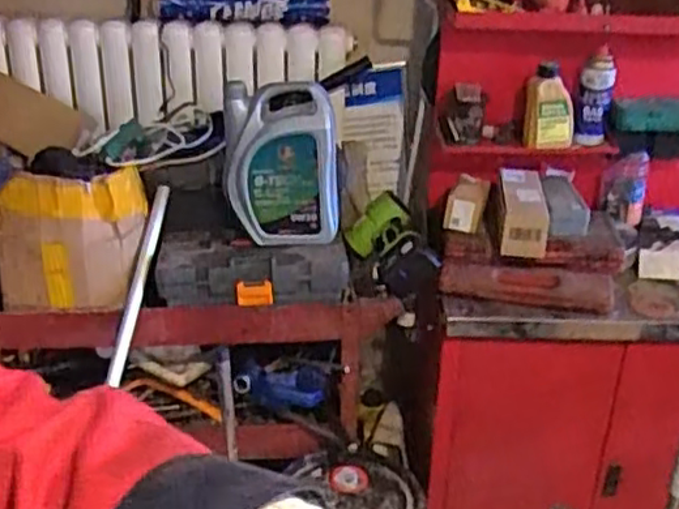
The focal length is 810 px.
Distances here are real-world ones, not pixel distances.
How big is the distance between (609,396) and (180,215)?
3.056 feet

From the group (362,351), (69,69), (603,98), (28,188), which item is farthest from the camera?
(362,351)

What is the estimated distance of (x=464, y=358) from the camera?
5.383 feet

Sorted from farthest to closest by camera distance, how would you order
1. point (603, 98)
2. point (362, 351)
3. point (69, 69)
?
point (362, 351)
point (69, 69)
point (603, 98)

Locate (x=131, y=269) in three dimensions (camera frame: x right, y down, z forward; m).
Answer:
(-0.401, 0.029, 1.556)

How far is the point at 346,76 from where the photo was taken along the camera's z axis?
72.82 inches

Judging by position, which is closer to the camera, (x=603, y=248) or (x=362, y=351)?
(x=603, y=248)

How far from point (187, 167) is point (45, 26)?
56.3 cm

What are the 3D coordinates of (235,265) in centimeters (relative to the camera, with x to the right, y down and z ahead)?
(-20.0, 2.1, 156.1)

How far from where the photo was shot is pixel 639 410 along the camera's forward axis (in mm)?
1626

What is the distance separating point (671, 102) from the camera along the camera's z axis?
165.5 centimetres

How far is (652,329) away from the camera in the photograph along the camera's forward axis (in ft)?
5.220

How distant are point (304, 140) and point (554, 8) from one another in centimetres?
53.4

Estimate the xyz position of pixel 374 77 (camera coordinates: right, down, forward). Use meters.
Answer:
(0.085, -0.436, 2.013)

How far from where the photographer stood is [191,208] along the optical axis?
1.635 metres

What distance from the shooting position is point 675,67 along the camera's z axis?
1.614 metres

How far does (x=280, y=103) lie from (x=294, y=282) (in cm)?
34.1

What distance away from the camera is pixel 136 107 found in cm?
201.0

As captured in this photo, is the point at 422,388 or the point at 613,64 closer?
the point at 613,64

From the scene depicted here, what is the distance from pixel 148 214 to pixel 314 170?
1.094 ft

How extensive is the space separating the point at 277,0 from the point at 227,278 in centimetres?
67.3

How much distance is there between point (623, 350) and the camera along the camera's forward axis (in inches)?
62.93

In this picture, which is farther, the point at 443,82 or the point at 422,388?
the point at 422,388
